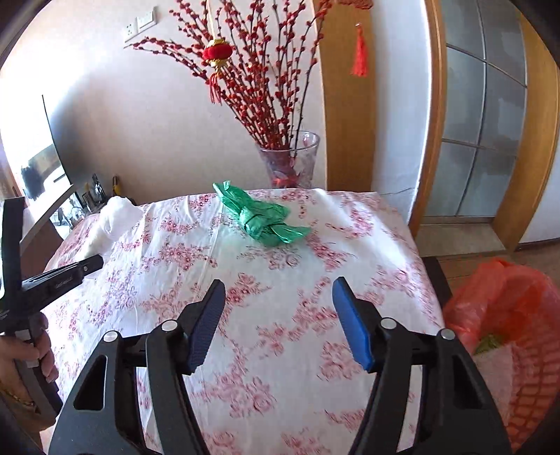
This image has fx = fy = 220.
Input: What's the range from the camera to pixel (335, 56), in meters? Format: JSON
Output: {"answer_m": 0.451}
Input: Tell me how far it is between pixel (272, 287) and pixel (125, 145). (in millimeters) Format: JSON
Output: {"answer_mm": 950}
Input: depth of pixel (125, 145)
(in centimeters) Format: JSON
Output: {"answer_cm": 72.7}
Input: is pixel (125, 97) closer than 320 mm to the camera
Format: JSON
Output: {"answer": false}
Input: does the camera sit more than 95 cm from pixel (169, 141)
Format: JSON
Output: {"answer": false}
